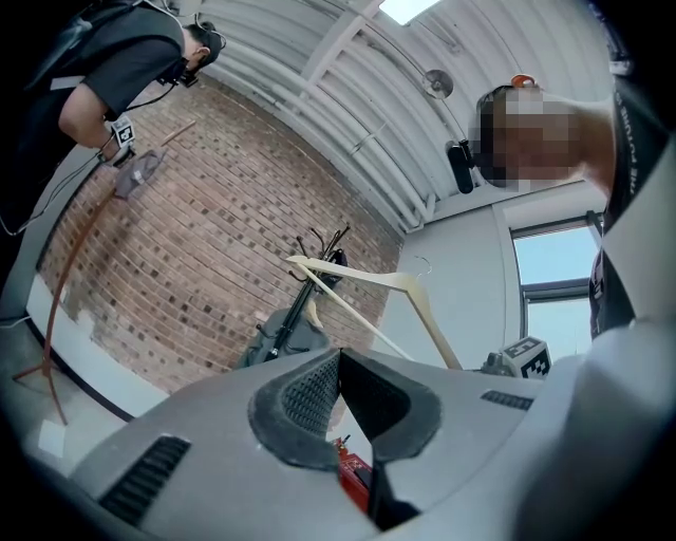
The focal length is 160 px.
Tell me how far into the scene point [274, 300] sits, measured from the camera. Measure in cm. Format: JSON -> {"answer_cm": 98.8}
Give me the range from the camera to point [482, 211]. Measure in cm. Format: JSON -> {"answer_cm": 125.7}
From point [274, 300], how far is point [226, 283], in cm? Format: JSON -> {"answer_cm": 31.3}
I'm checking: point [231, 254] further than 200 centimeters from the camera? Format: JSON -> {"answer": false}
